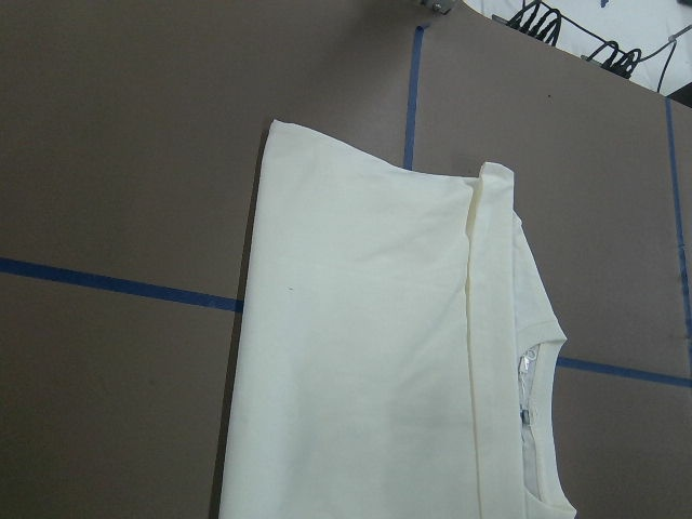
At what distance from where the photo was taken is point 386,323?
452 mm

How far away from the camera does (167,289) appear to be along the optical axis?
38.8cm

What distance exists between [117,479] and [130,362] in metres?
0.079

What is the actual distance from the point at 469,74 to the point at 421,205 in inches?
7.64

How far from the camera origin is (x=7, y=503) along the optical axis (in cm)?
31.8

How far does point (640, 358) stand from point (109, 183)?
1.874 ft

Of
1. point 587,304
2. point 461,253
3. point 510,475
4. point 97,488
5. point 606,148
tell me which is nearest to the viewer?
point 97,488

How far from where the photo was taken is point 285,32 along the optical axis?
49.4cm

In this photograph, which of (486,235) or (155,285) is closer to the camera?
(155,285)

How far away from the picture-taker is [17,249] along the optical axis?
0.357m

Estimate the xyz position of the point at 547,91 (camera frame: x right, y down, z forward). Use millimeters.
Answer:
(249, -212, 623)

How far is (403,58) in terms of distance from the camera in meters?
0.544

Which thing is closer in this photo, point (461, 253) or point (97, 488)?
point (97, 488)

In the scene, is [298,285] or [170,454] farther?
[298,285]

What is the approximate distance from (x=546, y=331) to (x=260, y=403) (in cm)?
30.6

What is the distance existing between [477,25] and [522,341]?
378mm

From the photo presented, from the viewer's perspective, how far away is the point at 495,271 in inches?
20.02

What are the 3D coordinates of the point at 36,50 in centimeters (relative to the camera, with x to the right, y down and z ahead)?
(-24.7, -16.9, 39.8)

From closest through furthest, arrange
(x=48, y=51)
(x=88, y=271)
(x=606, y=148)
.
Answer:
1. (x=88, y=271)
2. (x=48, y=51)
3. (x=606, y=148)

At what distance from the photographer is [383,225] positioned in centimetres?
47.8

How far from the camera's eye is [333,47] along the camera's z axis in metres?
0.512

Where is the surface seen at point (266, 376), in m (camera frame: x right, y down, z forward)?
(-0.063, 0.090, 0.395)

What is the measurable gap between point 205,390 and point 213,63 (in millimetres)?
287
